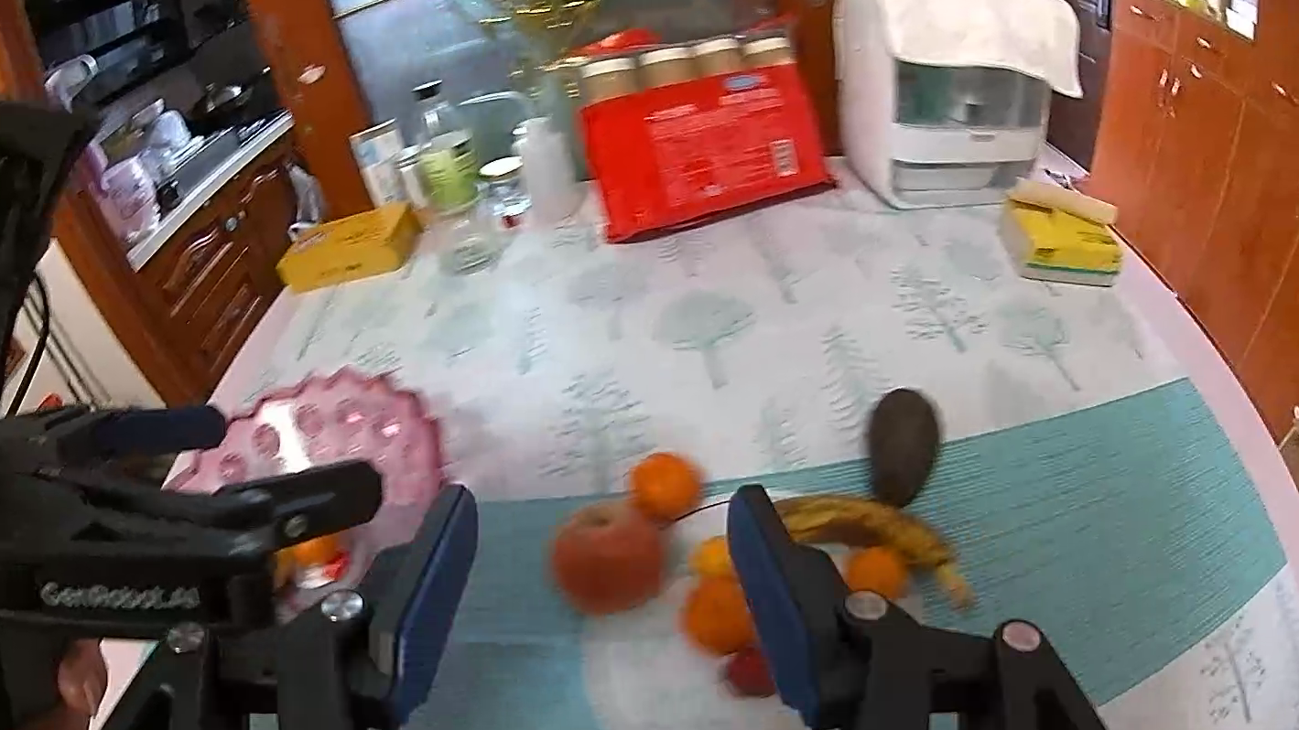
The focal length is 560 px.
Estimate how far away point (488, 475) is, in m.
0.412
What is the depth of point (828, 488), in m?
0.353
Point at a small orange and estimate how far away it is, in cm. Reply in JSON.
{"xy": [663, 481], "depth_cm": 34.6}
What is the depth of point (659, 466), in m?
0.351
